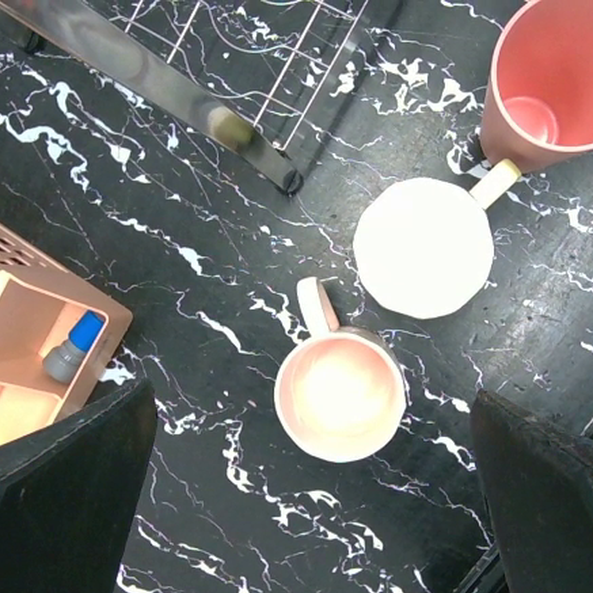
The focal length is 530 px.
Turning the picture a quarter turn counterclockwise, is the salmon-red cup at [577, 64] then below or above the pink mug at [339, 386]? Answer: Above
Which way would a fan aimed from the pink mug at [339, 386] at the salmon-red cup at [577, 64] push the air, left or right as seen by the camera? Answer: Right
